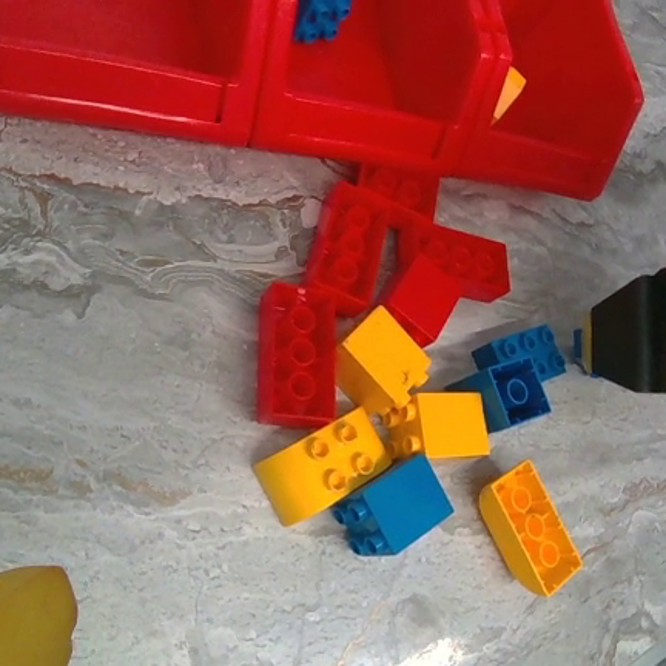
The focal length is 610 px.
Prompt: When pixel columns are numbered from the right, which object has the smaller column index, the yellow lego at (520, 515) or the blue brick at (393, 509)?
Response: The yellow lego.

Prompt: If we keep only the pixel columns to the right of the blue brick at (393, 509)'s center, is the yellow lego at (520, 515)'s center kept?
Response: Yes.

